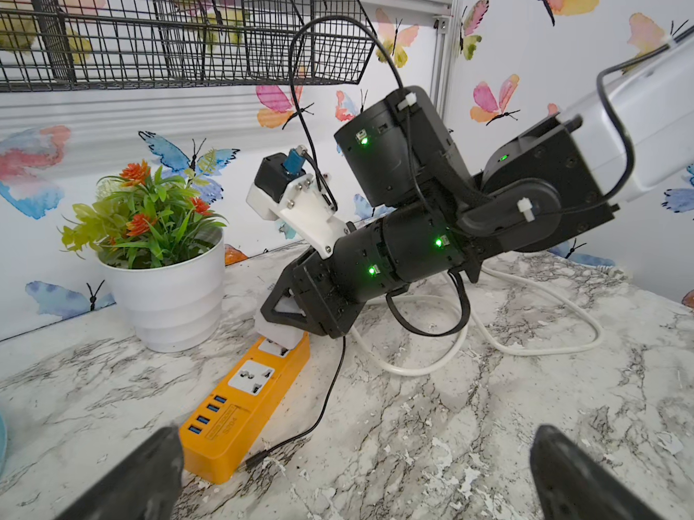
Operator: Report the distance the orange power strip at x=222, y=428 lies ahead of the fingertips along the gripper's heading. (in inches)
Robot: 5.2 in ahead.
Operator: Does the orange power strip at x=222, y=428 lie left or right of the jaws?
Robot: Pretty sure it's left.
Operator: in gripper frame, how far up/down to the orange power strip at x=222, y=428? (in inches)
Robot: Move the gripper 6.9 in down.
